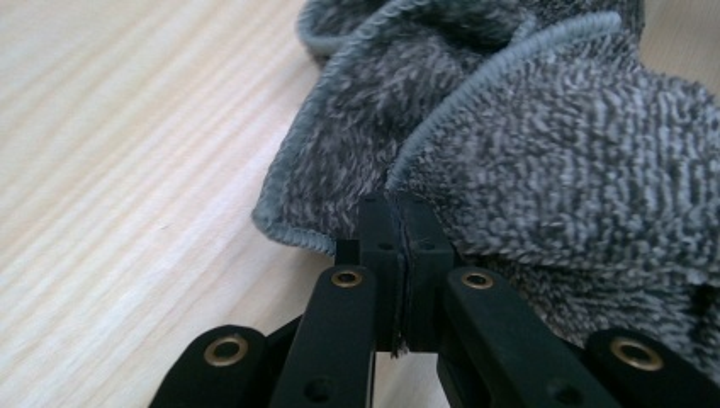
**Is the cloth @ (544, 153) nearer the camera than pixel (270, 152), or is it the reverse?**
The cloth @ (544, 153)

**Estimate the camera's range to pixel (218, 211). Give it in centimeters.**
12.3 cm

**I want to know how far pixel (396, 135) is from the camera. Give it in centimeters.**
9.7 cm

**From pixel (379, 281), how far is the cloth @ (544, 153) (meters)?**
0.041 m

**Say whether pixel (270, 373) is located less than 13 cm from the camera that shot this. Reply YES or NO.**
YES

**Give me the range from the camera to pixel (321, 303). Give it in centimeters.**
6.2 cm

